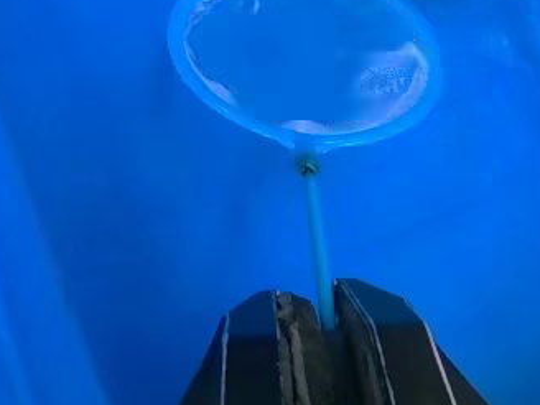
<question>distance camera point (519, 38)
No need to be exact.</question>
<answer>About 21 cm.</answer>
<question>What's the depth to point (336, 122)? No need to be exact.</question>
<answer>Maybe 17 cm.</answer>
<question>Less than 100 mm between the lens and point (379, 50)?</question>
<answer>no</answer>
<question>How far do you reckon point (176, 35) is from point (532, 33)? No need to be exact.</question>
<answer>Just about 11 cm.</answer>
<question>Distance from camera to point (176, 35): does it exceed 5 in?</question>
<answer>yes</answer>
